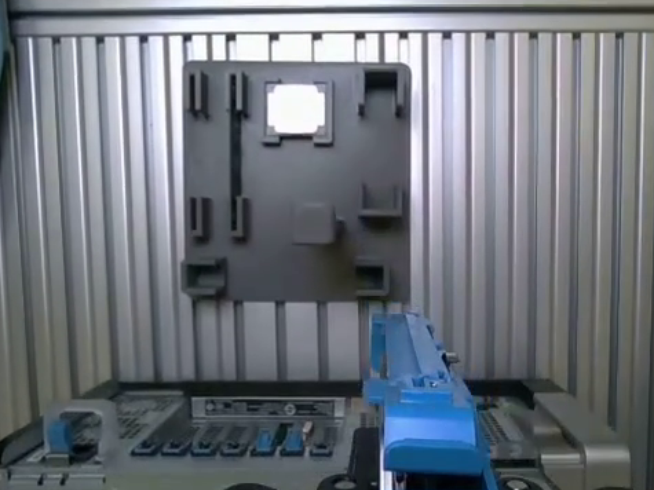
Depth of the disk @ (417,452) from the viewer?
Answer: About 10.8 centimetres
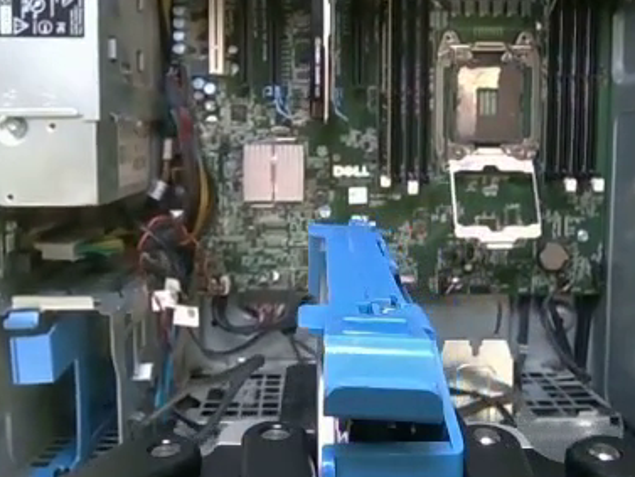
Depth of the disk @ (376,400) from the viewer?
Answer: About 11.0 centimetres
